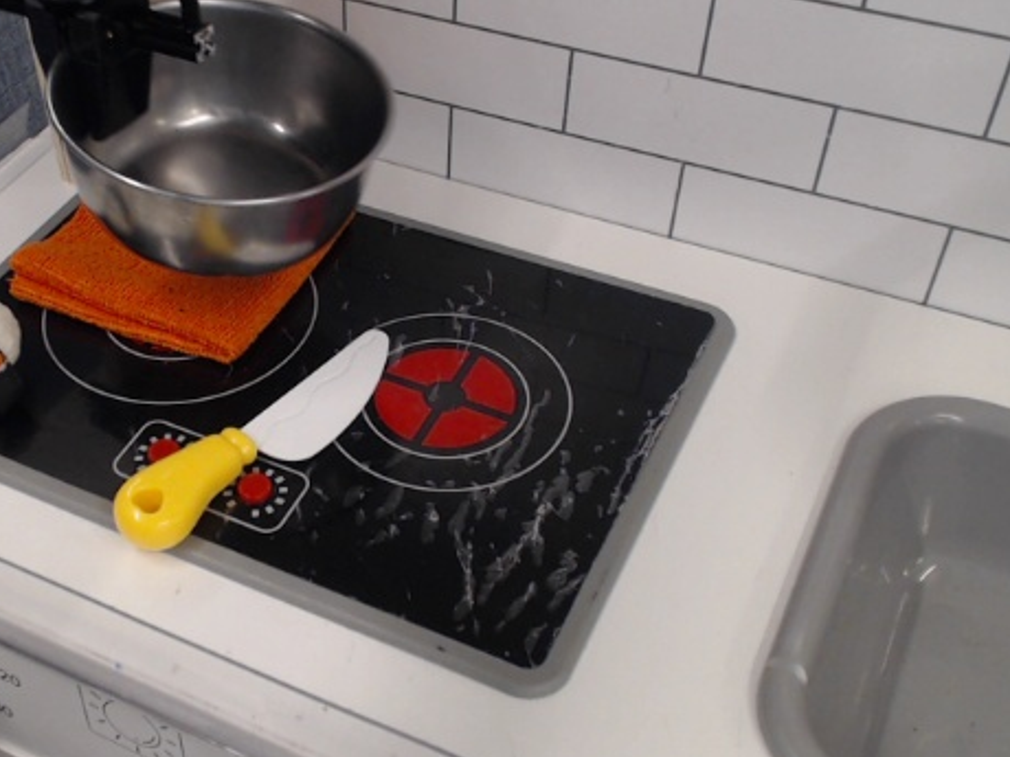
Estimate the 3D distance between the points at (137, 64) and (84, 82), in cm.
2.1
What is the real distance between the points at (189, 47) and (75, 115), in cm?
6.6
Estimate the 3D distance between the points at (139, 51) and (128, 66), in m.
0.013
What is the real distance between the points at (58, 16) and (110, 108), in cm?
3.6
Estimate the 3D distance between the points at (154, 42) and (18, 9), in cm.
6.4
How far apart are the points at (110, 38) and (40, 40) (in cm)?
3.2
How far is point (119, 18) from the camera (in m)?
0.459
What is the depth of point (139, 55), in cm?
48.7
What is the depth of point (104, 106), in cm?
47.8
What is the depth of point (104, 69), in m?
0.465
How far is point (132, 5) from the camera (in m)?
0.463
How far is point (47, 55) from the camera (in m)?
0.478
